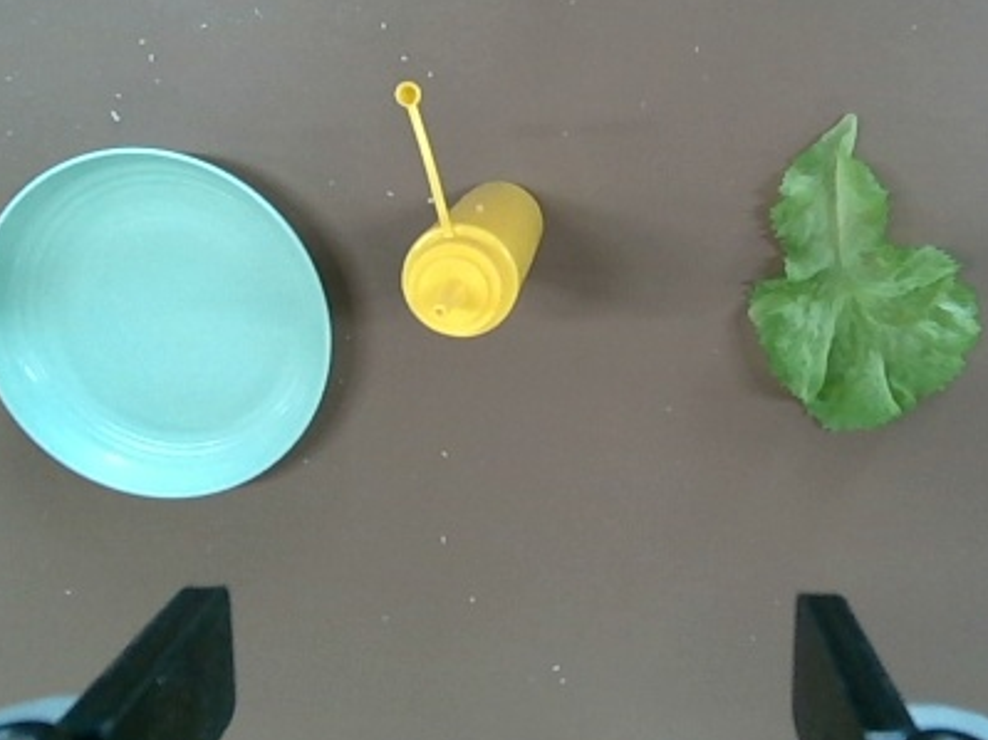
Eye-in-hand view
[request] Which of the two, the lettuce leaf or the yellow squeeze bottle, is farther from the gripper's fingertips right now?
[reply] The lettuce leaf
[request] Which way across the photo must the mint-green plate at pixel <152, 320> be dragged so that it reaches the lettuce leaf? Answer right or left.
[reply] Right
